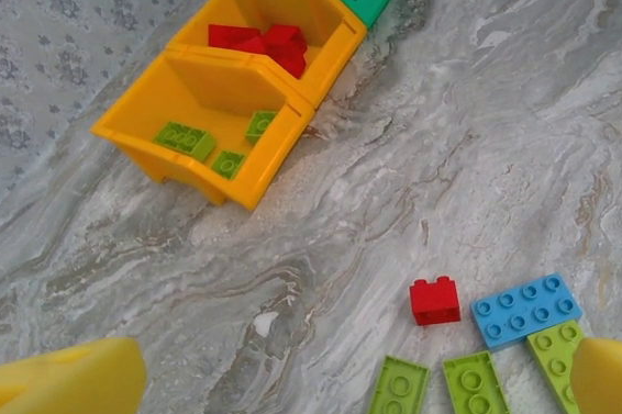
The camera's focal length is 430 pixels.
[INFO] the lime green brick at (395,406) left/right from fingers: 0.026 m right.
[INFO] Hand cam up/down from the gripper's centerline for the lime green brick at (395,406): Down.
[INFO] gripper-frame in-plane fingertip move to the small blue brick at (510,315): 0.102 m right, 0.118 m down.
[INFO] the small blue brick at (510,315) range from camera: 0.282 m.
